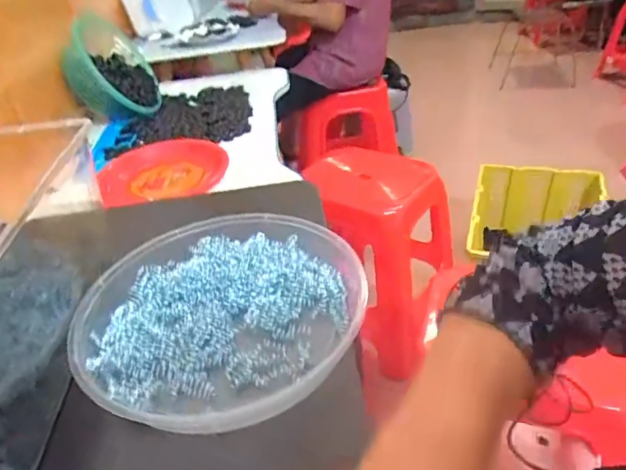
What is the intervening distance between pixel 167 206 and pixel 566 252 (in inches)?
18.57

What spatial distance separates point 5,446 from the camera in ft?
1.051

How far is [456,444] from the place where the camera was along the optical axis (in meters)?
0.235

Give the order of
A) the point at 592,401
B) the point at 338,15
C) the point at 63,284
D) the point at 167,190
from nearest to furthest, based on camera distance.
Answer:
the point at 63,284, the point at 592,401, the point at 167,190, the point at 338,15

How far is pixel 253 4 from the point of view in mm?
1871

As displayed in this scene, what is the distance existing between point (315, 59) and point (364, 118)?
36.2 cm

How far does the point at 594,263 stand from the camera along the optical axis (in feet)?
0.908

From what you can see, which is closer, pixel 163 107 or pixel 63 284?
pixel 63 284

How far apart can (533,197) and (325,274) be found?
135.5 cm

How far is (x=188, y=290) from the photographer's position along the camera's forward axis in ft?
1.444

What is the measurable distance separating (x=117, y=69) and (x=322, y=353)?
1076mm

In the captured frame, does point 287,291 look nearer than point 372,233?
Yes

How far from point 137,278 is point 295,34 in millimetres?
1613

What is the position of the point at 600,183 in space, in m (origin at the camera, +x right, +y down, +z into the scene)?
(0.944, -0.167, 1.605)

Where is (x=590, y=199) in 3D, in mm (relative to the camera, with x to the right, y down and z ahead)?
(917, -118, 1619)

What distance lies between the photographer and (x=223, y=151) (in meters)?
0.932

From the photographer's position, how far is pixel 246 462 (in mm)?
351

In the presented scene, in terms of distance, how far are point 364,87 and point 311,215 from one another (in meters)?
1.148

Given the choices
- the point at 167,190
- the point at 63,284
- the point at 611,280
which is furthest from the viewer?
the point at 167,190

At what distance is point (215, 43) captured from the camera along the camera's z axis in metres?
1.434

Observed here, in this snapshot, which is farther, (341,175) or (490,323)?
(341,175)

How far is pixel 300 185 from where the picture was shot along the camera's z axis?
0.624 meters

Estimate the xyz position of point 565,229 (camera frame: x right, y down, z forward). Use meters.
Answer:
(0.157, -0.003, 0.304)
